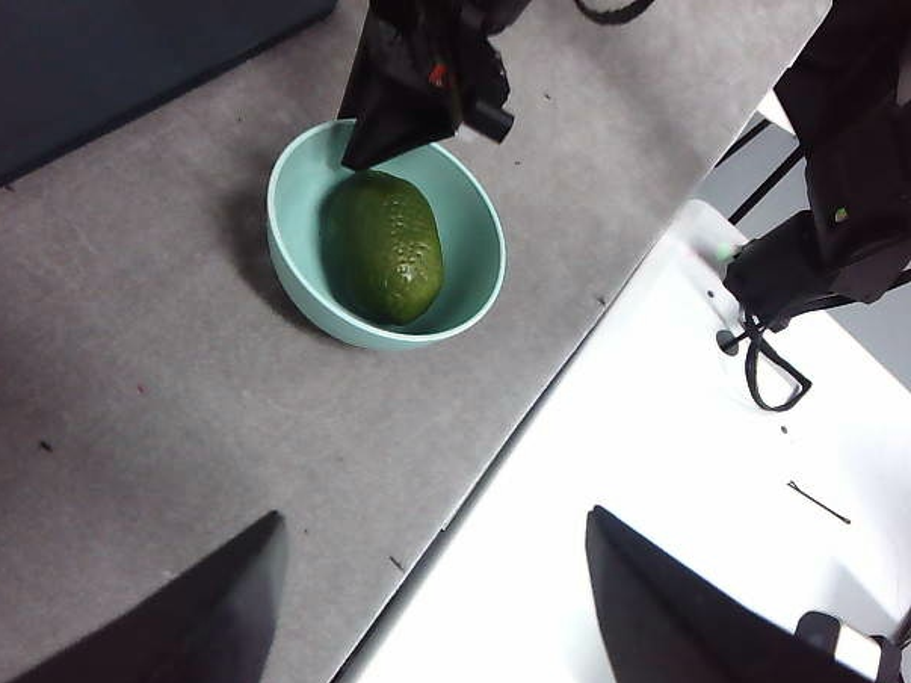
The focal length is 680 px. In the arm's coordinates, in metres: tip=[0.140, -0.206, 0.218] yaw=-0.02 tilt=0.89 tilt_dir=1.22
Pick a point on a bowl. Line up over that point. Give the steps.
Bowl: pixel (308, 169)
Spot straight below the gripper: (263, 636)
Error right in the image: about -0.008 m, after correcting for the viewing angle (in raw pixels, the point is right of the landing spot)
Error up in the image: about 0.213 m
Image right, in the arm's axes = (cos(yaw), sin(yaw)) = (cos(-0.02), sin(-0.02)) = (1.000, -0.020)
Image up, in the arm's axes = (-sin(yaw), cos(yaw)) = (0.020, 1.000)
Move = error right * image right + error up * image up = -0.008 * (1.000, -0.020) + 0.213 * (0.020, 1.000) = (-0.004, 0.213) m
Target = tip + move = (0.140, -0.206) + (-0.004, 0.213) = (0.136, 0.007) m
Distance to move = sqrt((-0.004)^2 + 0.213^2) = 0.213 m
Lined up already (within 0.02 m)? 0.213 >= 0.02, so no
